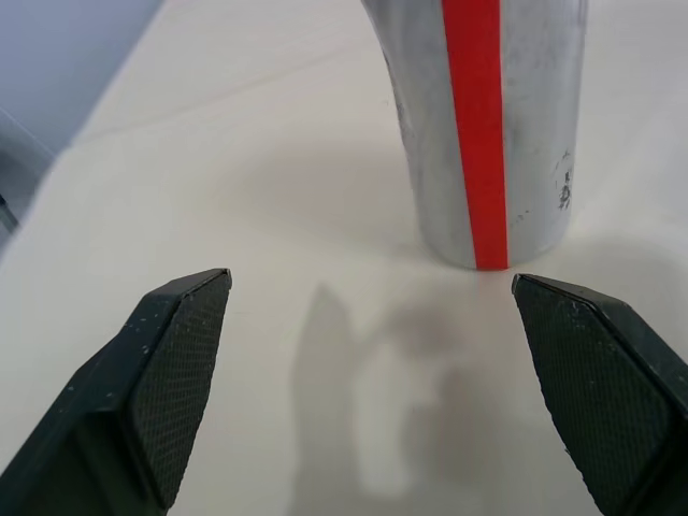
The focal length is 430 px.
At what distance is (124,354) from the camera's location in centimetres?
6.4

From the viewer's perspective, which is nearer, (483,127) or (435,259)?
(483,127)

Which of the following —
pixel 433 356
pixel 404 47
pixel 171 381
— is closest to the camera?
pixel 171 381

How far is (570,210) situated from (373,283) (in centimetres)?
7.4

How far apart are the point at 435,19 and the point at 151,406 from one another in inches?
3.62

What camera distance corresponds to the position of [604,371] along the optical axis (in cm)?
7.0

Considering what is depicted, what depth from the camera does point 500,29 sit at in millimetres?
90

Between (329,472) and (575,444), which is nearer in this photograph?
(575,444)

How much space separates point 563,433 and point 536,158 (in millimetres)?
71

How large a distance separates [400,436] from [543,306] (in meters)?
0.062

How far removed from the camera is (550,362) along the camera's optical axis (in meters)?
0.086

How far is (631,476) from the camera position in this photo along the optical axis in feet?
0.207

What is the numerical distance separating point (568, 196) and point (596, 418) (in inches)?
3.46

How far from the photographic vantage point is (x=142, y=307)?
0.241 ft

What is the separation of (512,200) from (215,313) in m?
0.090

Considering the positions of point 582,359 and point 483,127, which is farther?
point 483,127

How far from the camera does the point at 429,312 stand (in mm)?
148

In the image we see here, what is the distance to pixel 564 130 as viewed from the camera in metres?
0.115

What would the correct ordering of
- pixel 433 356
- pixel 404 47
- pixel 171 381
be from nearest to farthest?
1. pixel 171 381
2. pixel 404 47
3. pixel 433 356

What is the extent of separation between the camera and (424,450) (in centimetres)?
12.0

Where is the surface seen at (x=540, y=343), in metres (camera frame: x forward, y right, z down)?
(0.091, 0.042, 0.019)

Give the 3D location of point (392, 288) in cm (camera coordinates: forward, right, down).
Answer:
(16.1, 1.8, 1.2)

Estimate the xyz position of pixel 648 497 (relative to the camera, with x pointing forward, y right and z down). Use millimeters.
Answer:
(61, 44, 35)
